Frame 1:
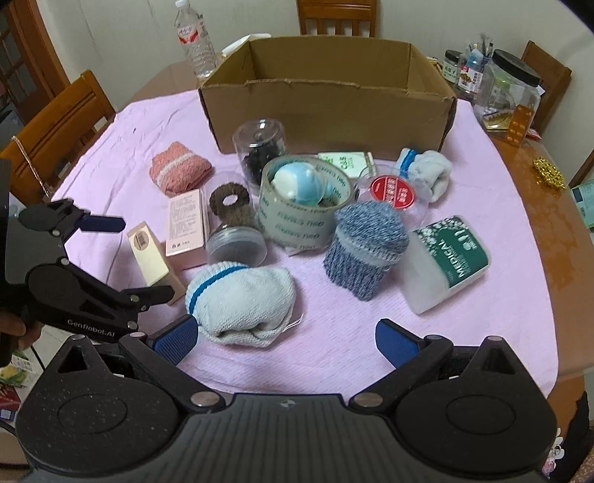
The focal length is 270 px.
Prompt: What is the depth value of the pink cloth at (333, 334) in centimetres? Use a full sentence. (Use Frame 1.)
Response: The image puts the pink cloth at (333, 334) at a depth of 21.4 cm.

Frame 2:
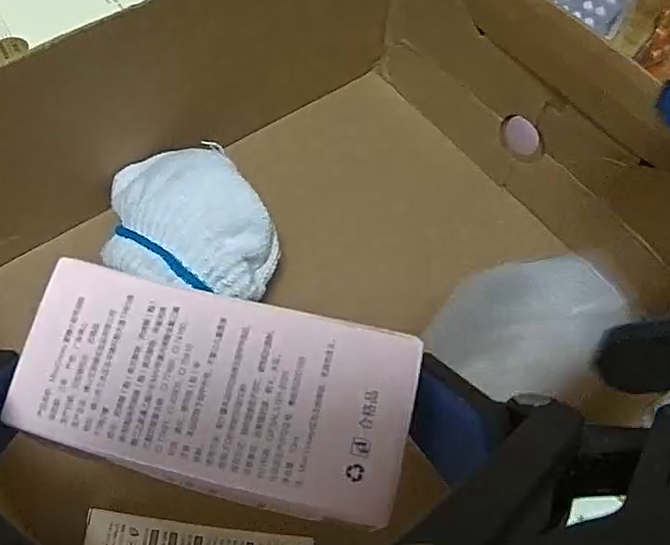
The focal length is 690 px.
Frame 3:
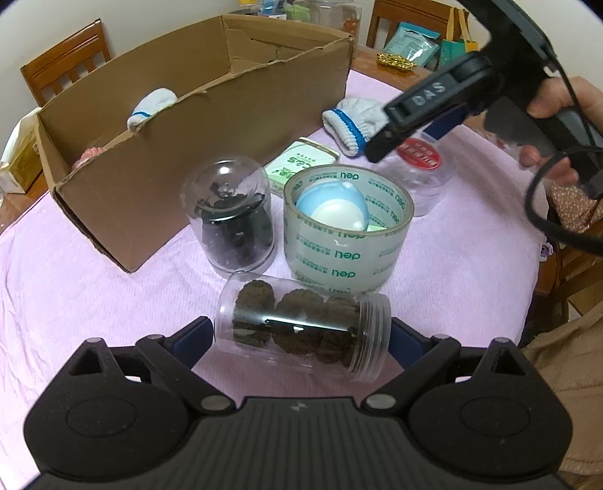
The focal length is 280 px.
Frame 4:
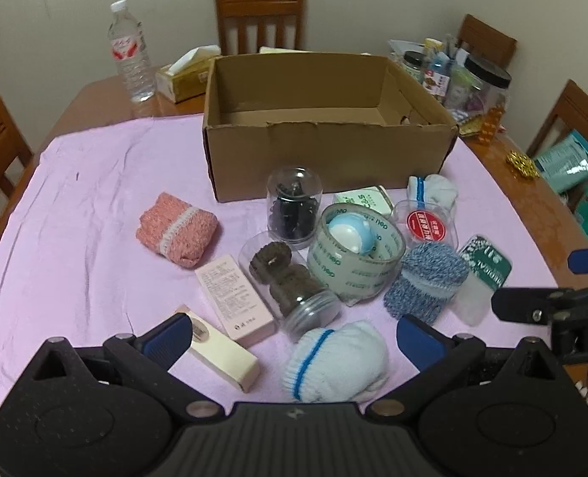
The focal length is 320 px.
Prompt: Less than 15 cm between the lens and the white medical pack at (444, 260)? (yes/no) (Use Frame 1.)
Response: no

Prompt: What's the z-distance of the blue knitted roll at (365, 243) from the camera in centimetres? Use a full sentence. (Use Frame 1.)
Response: The blue knitted roll at (365, 243) appears at a camera distance of 18.5 cm.

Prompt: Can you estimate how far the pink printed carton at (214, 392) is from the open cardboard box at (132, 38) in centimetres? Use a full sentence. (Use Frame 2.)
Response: In the real scene, the open cardboard box at (132, 38) and the pink printed carton at (214, 392) are separated by 16.6 cm, point to point.

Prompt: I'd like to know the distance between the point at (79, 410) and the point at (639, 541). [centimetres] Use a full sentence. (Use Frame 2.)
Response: The vector from the point at (79, 410) to the point at (639, 541) has a length of 8.9 cm.

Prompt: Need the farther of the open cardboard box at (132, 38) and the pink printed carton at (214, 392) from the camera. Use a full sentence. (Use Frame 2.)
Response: Of the open cardboard box at (132, 38) and the pink printed carton at (214, 392), the camera is farther from the open cardboard box.

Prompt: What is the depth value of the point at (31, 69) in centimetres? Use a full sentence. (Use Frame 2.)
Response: From where the picture was taken, the point at (31, 69) is about 21.2 cm away.

